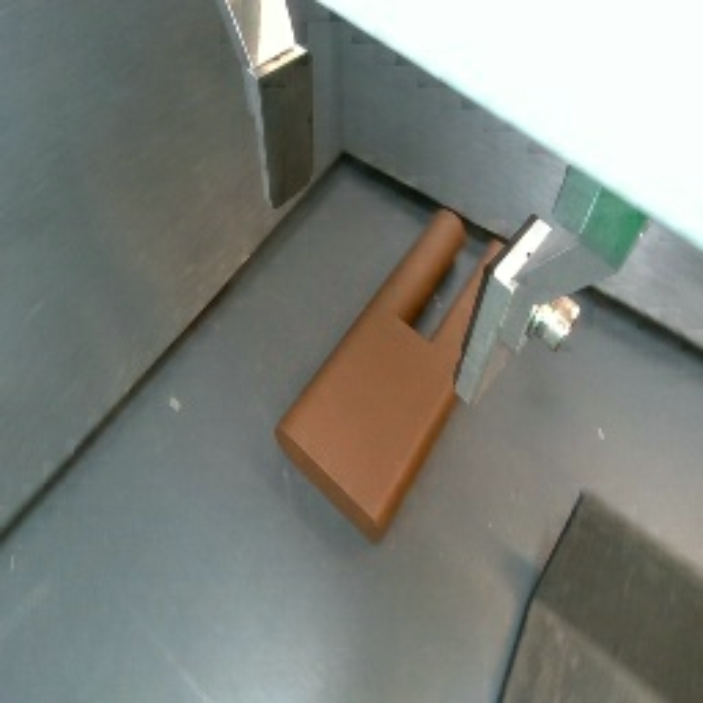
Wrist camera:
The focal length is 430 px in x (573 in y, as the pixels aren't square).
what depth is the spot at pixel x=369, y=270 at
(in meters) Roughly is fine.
0.28 m.

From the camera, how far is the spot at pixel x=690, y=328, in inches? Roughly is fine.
9 in.

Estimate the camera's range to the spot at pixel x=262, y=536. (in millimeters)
201 mm.

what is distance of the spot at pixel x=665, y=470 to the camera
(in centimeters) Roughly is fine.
22 cm.

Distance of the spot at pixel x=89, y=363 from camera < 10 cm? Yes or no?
No.

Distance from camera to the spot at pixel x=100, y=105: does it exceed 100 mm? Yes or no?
Yes.

